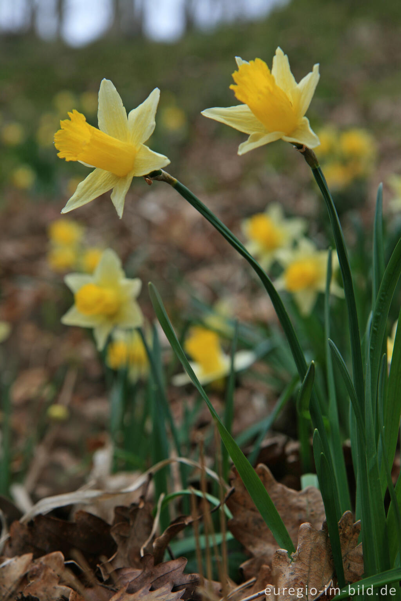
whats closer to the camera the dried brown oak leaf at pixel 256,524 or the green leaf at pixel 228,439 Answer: the green leaf
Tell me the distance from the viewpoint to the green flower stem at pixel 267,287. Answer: about 20.7cm
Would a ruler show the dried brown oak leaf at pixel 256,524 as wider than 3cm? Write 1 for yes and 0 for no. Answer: 1
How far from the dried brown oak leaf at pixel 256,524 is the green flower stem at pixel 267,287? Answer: about 12.9cm
